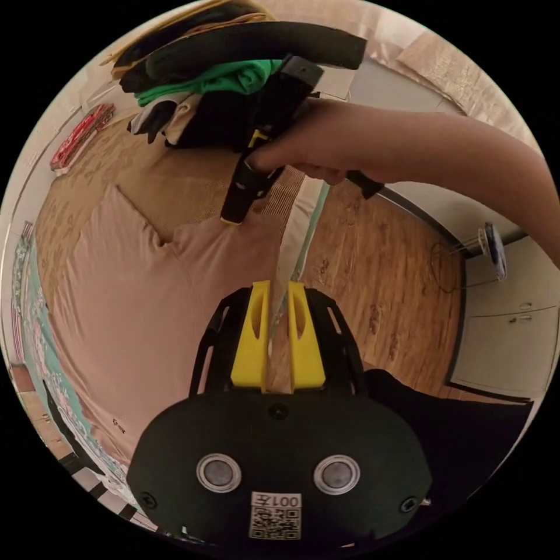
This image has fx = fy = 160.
Between the point at (289, 170) and the point at (266, 276), the one closer to the camera is the point at (266, 276).
The point at (275, 269) lies at roughly 30 cm from the camera.
Between the point at (289, 170) and the point at (275, 269), the distance is 24 cm.
